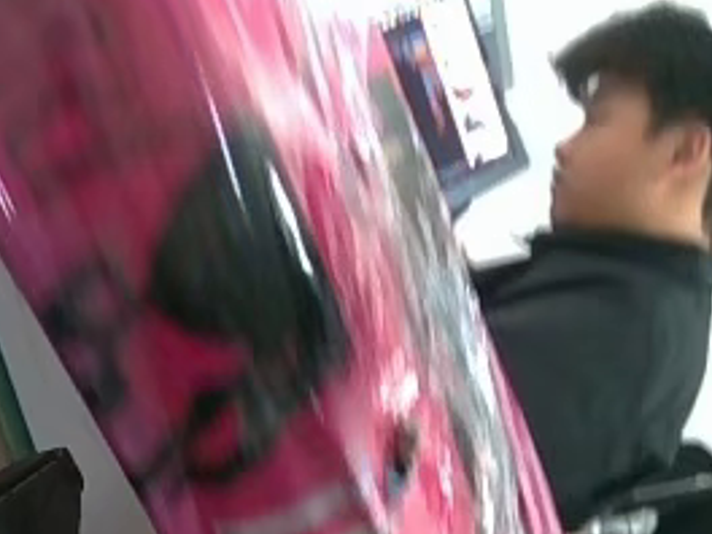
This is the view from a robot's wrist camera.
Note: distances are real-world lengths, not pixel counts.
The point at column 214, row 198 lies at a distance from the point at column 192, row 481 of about 2.2 centimetres.
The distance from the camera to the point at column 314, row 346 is 7.7 centimetres.
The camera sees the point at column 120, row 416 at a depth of 8.0 centimetres.
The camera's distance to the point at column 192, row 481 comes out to 7.9 centimetres.
